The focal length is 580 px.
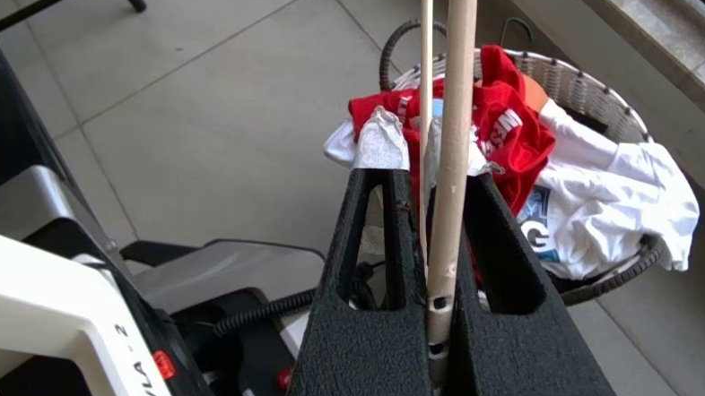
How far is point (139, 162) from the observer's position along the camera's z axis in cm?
114.5

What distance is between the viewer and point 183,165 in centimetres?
113.2

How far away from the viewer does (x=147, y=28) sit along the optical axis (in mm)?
1258

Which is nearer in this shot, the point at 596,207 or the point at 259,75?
the point at 596,207

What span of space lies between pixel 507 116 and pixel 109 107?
0.877m

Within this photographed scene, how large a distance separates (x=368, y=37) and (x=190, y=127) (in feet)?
1.329

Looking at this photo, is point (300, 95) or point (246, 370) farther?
point (300, 95)

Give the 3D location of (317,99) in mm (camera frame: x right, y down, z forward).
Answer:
(-70, -199, 1153)

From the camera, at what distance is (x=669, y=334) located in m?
0.935

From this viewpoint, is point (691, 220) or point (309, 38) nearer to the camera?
point (691, 220)

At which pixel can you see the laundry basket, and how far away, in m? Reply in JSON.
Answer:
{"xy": [596, 100], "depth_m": 0.745}

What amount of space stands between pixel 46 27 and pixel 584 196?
47.08 inches

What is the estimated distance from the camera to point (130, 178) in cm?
113.4

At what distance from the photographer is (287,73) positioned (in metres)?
1.180

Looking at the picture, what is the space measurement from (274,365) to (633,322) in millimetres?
590

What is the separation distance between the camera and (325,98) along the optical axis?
1151mm

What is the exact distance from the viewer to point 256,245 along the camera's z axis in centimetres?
80.4

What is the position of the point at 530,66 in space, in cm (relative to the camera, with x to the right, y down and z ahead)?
(24.1, -17.8, 77.2)
